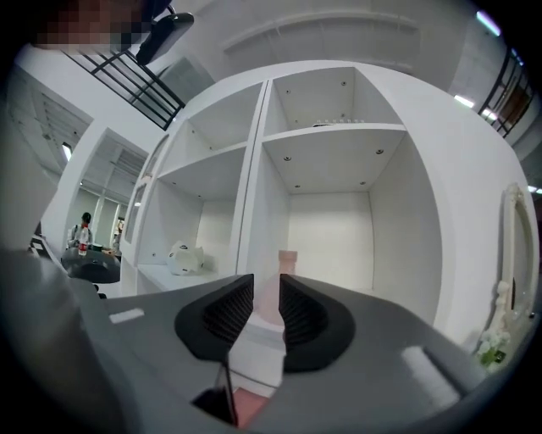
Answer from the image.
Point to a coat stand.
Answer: I'd need a view that shows the coat stand, and this one doesn't.
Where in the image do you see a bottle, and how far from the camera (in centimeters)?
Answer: x=286, y=258, 19.3 centimetres
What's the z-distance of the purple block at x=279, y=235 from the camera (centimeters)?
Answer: I can't see the purple block here.
